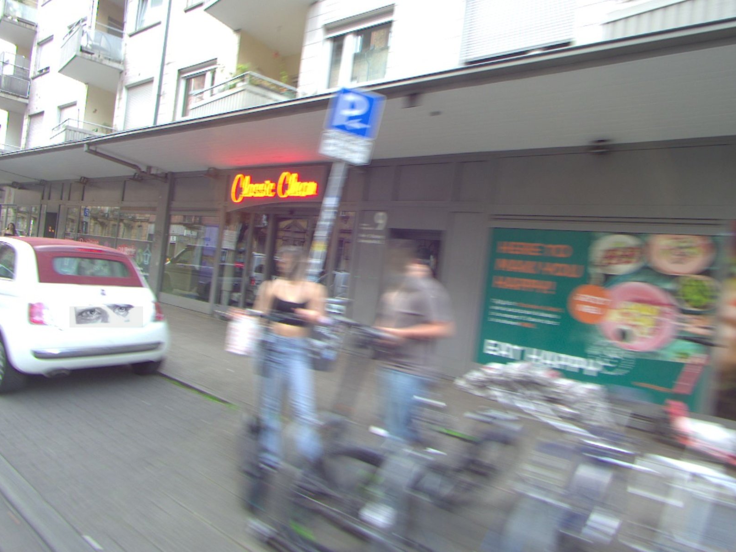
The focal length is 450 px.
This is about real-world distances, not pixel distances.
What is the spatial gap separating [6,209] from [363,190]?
74.1ft

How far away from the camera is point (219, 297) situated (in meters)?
11.0

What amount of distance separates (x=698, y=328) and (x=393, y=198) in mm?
4716

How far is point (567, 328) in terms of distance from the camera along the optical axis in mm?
5917

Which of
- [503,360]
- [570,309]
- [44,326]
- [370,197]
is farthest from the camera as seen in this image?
[370,197]

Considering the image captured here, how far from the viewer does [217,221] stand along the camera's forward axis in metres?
13.3

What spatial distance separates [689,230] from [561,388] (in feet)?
7.56

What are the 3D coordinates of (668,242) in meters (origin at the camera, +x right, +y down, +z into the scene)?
(3.60, -0.39, 5.32)

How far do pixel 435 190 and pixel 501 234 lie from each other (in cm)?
134

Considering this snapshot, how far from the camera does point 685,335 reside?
5.12 m

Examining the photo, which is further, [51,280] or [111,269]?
[111,269]

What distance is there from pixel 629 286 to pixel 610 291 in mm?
218

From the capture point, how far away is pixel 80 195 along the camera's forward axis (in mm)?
15885

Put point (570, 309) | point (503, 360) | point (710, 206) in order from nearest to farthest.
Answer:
point (710, 206), point (570, 309), point (503, 360)

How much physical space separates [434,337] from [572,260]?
3920mm

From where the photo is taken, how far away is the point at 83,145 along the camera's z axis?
10961 millimetres

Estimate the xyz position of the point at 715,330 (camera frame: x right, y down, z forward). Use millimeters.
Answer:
(3912, 588, 4959)

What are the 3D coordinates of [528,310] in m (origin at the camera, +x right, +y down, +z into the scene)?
(2.24, 0.46, 6.24)

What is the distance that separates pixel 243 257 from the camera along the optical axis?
1088 cm

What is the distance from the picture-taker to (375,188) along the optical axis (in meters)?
8.12

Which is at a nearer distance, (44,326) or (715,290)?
(44,326)

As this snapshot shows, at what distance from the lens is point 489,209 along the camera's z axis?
22.0ft
